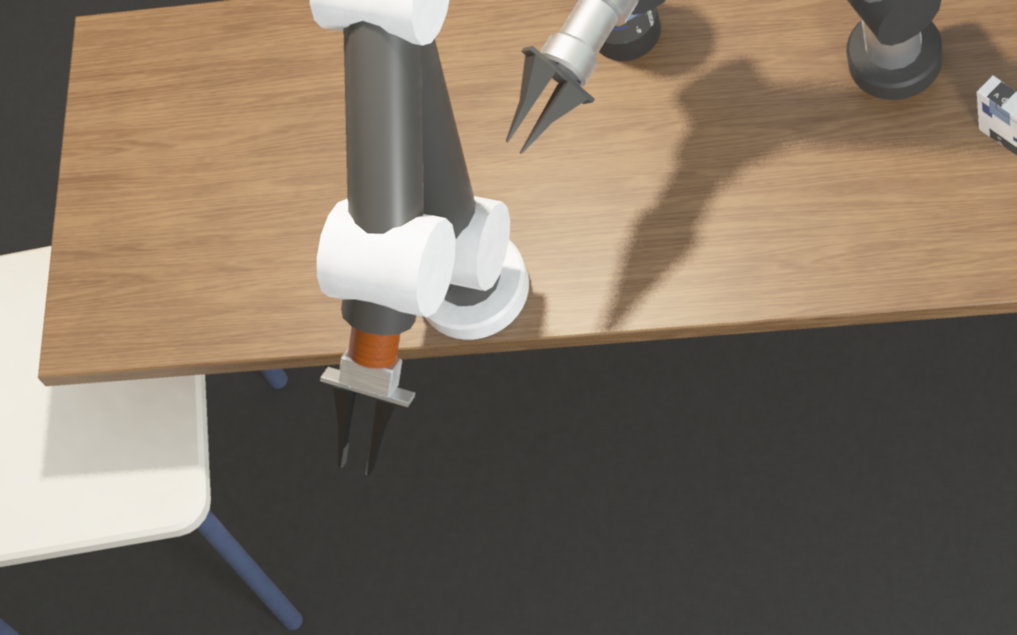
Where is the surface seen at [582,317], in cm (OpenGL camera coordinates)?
(8.7, 0.0, -283.0)

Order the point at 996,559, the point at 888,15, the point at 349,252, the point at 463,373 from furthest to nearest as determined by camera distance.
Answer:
the point at 463,373
the point at 996,559
the point at 888,15
the point at 349,252

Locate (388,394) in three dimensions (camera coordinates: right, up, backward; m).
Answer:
(-0.126, -0.082, -2.546)

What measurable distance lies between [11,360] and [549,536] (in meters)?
0.79

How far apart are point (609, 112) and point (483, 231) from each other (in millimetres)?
329

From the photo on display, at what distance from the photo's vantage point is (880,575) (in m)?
3.27

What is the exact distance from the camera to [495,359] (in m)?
3.54

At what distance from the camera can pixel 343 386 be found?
100.87 inches

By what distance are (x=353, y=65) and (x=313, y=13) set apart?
66mm

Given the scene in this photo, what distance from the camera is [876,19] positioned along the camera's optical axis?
8.915ft

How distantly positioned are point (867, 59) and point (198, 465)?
0.97m

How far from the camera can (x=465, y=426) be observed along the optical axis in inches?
137.72

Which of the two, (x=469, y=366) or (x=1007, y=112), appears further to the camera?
(x=469, y=366)

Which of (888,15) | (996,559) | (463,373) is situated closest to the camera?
(888,15)

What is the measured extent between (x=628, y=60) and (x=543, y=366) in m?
0.68

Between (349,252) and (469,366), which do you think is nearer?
(349,252)

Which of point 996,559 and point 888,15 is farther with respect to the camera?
point 996,559

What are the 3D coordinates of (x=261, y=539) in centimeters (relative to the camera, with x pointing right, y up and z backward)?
(-35.7, -32.1, -348.7)

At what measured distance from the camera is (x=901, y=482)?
10.911 ft

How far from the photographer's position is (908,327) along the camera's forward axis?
11.232 ft

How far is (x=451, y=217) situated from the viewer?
2.67 meters

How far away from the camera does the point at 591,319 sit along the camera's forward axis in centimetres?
282.6

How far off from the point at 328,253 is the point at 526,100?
31.8 centimetres
